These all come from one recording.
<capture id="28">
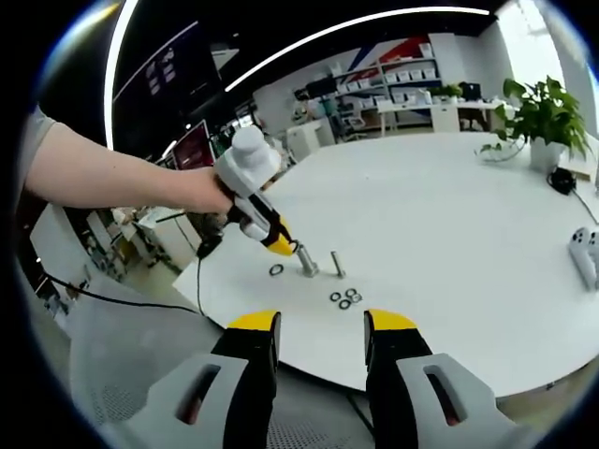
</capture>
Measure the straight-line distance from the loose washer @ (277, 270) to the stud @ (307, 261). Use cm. 9.7
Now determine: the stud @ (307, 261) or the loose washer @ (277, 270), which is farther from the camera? loose washer
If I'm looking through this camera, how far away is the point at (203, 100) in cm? 338.8
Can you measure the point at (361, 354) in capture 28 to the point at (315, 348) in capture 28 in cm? 6.7
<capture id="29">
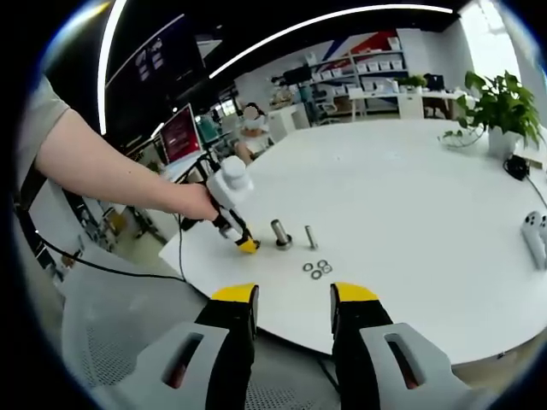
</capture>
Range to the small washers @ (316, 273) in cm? 29.6
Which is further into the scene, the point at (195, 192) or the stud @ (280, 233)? stud @ (280, 233)
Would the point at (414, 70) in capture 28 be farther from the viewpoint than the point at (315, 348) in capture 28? Yes
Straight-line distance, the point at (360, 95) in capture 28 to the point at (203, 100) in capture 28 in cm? 400.6
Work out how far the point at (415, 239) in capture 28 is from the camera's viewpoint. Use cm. 35.1
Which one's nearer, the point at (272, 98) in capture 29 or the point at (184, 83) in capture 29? point at (184, 83) in capture 29
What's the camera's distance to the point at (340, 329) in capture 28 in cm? 25.9
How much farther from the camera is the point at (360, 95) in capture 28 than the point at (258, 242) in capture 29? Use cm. 404.6
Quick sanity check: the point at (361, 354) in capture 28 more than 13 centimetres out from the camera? Yes
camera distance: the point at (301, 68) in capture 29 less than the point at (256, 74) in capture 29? Yes
